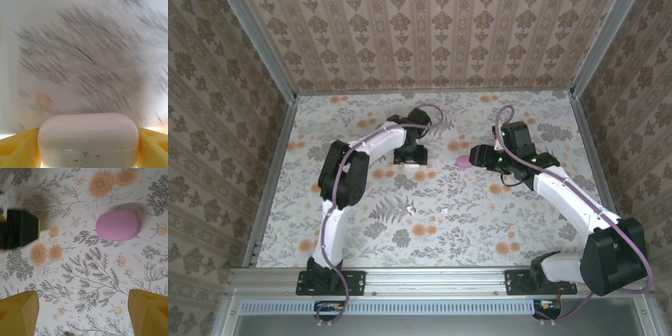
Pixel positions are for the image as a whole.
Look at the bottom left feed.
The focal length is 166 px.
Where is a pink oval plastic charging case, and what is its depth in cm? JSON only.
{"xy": [118, 225], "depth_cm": 22.2}
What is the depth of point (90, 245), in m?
0.266
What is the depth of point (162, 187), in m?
0.226
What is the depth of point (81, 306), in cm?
25.7
